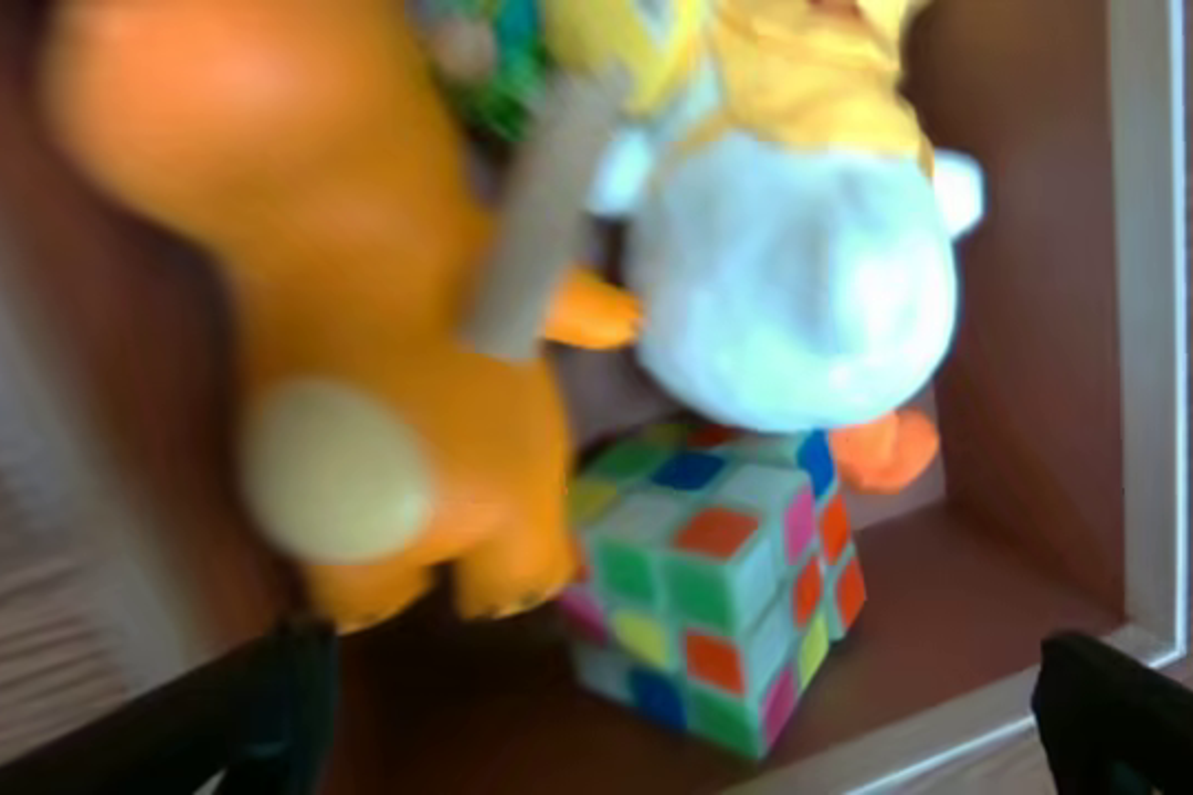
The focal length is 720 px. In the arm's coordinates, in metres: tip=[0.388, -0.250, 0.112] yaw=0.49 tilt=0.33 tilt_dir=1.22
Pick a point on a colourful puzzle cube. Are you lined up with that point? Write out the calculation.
Colourful puzzle cube: at (710, 606)
Where the gripper would land: (584, 421)
Error right in the picture ≈ 0.018 m
Error up in the picture ≈ -0.022 m
Picture right, in the arm's axes = (cos(yaw), sin(yaw)) = (cos(0.49), sin(0.49)) = (0.882, 0.471)
Picture up, in the arm's axes = (-sin(yaw), cos(yaw)) = (-0.471, 0.882)
Move = error right × picture right + error up × picture up = 0.018 × (0.882, 0.471) + (-0.022) × (-0.471, 0.882) = (0.026, -0.011) m
New position = tip + move = (0.388, -0.250) + (0.026, -0.011) = (0.414, -0.261) m
Length of the move = √(0.026² + (-0.011)²) = 0.028 m
Lined up (within 0.02 m)? 0.028 ≥ 0.02, so no
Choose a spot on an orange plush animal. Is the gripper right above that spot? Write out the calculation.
Orange plush animal: at (252, 120)
Where the gripper would land: (584, 421)
Error right in the picture ≈ -0.060 m
Error up in the picture ≈ 0.073 m
Picture right, in the arm's axes = (cos(yaw), sin(yaw)) = (cos(0.49), sin(0.49)) = (0.882, 0.471)
Picture up, in the arm's axes = (-sin(yaw), cos(yaw)) = (-0.471, 0.882)
Move = error right × picture right + error up × picture up = -0.060 × (0.882, 0.471) + 0.073 × (-0.471, 0.882) = (-0.087, 0.036) m
New position = tip + move = (0.388, -0.250) + (-0.087, 0.036) = (0.301, -0.214) m
Length of the move = √((-0.087)² + 0.036²) = 0.094 m
Lined up (within 0.02 m)? 0.094 ≥ 0.02, so no
